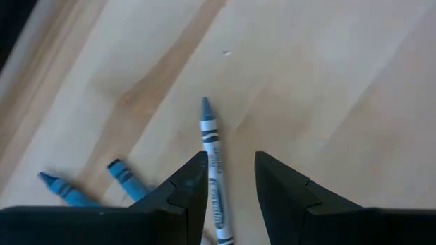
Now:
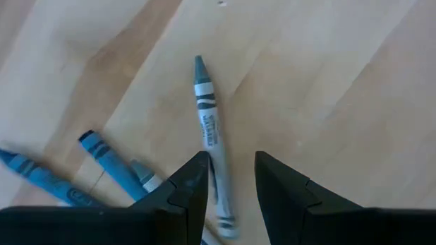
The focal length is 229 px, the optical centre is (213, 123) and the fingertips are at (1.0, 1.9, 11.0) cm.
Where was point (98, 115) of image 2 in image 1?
[124, 146]
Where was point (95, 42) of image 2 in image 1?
[122, 86]
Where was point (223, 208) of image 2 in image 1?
[225, 231]
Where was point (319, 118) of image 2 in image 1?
[315, 149]
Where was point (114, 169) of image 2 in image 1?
[135, 193]
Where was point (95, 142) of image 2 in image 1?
[121, 169]
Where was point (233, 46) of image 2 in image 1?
[235, 89]
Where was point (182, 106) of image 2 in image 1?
[192, 139]
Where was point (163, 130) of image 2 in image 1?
[176, 160]
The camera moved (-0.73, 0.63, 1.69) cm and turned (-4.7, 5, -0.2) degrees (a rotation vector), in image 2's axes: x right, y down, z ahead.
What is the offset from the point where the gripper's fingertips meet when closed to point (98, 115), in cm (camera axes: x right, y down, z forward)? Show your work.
Match in image 1: (124, 146)
Lens distortion: small
Without the rotation = (124, 146) rotated by (4.7, -5, 0.2) degrees = (101, 127)
Shift in y = 127 − 115 = 12 px
Pixels from centre = 127 − 123 = 4 px
Depth = (focal length × move down − pixels from centre × move ahead) / shift = (229 × 0.63 − 4 × 1.69) / 12 = (144.27 − 6.76) / 12 = 137.51 / 12 = 11.5 cm
Right of the camera = (x − centre x) × depth / focal length = (98 − 213) × 11.5 / 229 = -5.8 cm
Down from the camera = (y − centre y) × depth / focal length = (115 − 123) × 11.5 / 229 = -0.4 cm
Offset = (right, down, depth) − fingertips = (-5.8, -0.4, 11.5) − (1.0, 1.9, 11.0) = (-6.8, -2.3, 0.5) cm
Is that point where the fingertips would close? no
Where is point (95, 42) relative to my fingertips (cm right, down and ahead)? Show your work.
Match in image 1: (122, 86)
Lens distortion: small
Without the rotation = (122, 86) rotated by (4.7, -5, 0.2) degrees = (96, 64)
Shift in y = 64 − 42 = 22 px
Pixels from centre = 64 − 123 = -59 px
Depth = (focal length × move down − pixels from centre × move ahead) / shift = (229 × 0.63 − (-59) × 1.69) / 22 = (144.27 − (-99.71)) / 22 = 243.98 / 22 = 11.1 cm
Right of the camera = (x − centre x) × depth / focal length = (95 − 213) × 11.1 / 229 = -5.7 cm
Down from the camera = (y − centre y) × depth / focal length = (42 − 123) × 11.1 / 229 = -3.9 cm
Offset = (right, down, depth) − fingertips = (-5.7, -3.9, 11.1) − (1.0, 1.9, 11.0) = (-6.7, -5.8, 0.1) cm
Is that point where the fingertips would close? no
